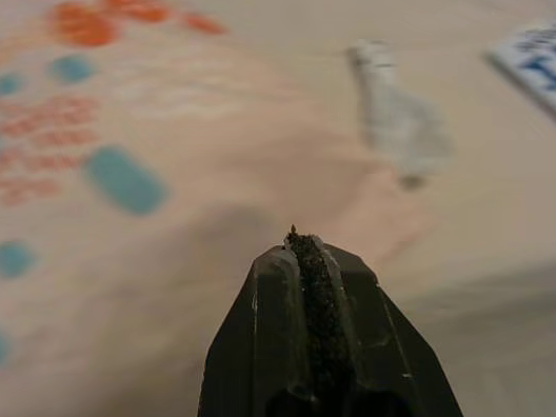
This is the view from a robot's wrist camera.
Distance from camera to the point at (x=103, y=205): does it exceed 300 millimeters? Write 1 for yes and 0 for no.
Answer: 0
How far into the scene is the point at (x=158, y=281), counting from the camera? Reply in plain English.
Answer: The camera is separated from the point at (x=158, y=281) by 200 millimeters.
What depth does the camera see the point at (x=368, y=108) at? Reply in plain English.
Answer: The camera sees the point at (x=368, y=108) at a depth of 398 millimeters.
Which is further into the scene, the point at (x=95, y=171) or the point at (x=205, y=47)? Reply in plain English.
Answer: Of the point at (x=95, y=171) and the point at (x=205, y=47), the one sitting further away is the point at (x=205, y=47).
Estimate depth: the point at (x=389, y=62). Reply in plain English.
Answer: The estimated depth of the point at (x=389, y=62) from the camera is 447 millimeters.
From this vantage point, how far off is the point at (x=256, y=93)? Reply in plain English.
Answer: The camera sees the point at (x=256, y=93) at a depth of 247 millimeters.
